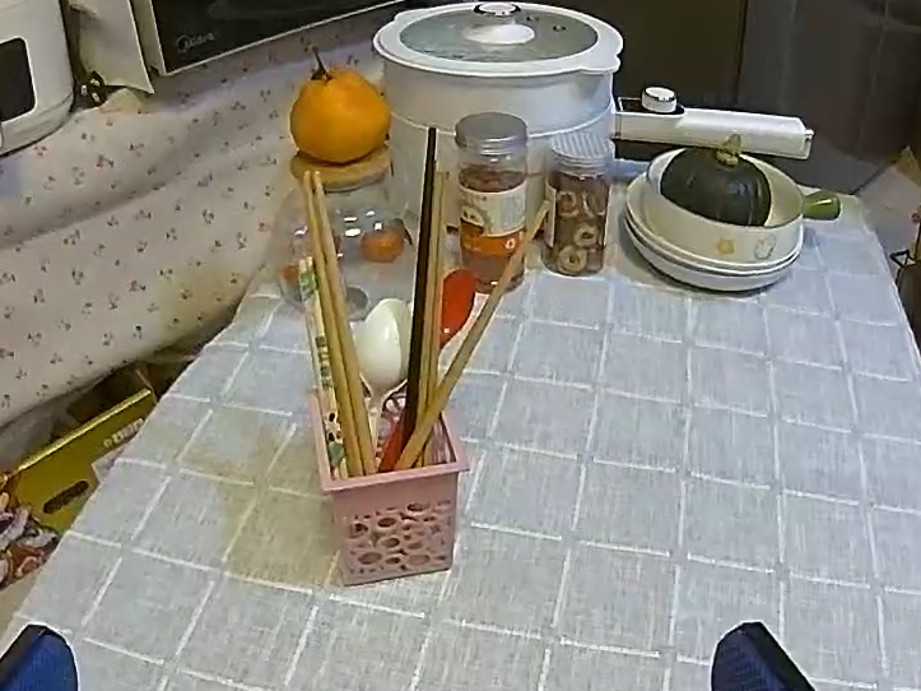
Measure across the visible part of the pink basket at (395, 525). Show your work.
Actual size ≈ 7.1 cm
Edge pixels: (325, 497), (459, 477)
Size in pixels = sqrt((459 - 325)^2 + (497 - 477)^2) = 135 px
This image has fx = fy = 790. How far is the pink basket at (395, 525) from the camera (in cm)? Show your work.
Depth = focal length * actual size / size in pixels = 790 * 7.1 / 135 = 41.5 cm
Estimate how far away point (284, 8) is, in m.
0.700
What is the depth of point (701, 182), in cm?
61.1
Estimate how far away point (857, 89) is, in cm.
102.8
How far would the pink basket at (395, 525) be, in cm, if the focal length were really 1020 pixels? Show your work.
Depth = focal length * actual size / size in pixels = 1020 * 7.1 / 135 = 53.6 cm
